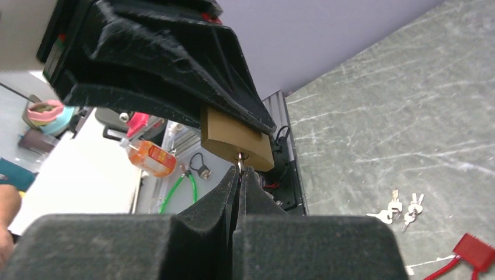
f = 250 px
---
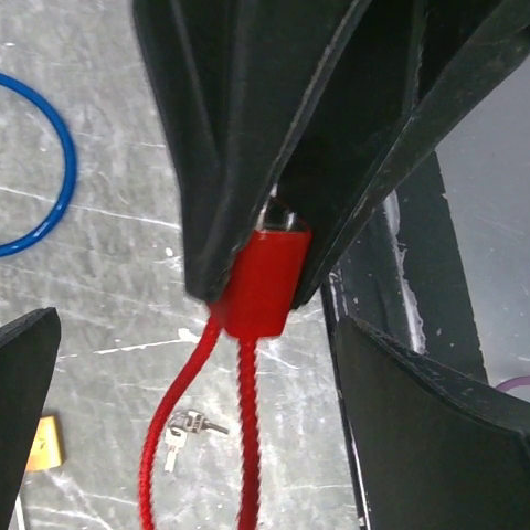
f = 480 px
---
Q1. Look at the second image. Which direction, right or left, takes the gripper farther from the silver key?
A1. right

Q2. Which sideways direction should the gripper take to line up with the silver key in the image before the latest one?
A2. right

